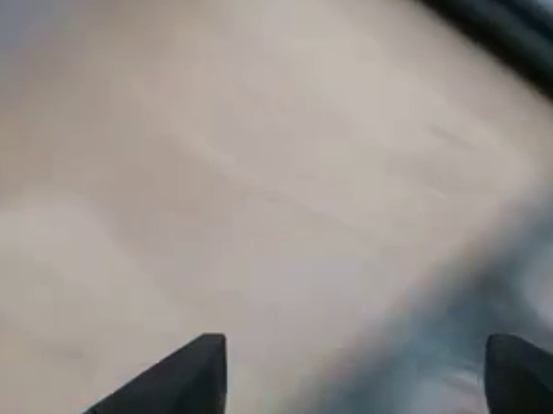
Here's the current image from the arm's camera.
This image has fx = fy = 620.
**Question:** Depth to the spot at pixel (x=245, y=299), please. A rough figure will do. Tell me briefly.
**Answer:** 23 centimeters from the camera.

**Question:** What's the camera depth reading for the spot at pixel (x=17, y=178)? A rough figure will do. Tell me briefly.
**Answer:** Looks like 25 centimeters.

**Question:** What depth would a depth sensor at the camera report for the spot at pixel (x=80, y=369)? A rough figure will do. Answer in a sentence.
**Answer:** It's roughly 22 centimeters from the lens.

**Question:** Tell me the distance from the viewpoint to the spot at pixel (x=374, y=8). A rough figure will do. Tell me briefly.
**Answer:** 27 centimeters or so.

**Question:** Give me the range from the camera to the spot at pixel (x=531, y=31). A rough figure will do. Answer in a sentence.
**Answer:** The spot at pixel (x=531, y=31) sits about 24 centimeters away.

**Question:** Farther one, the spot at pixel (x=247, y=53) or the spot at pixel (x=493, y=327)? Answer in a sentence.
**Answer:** It's the spot at pixel (x=247, y=53).

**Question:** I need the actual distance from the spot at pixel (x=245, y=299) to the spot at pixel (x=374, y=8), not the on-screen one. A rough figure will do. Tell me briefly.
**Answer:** roughly 14 centimeters

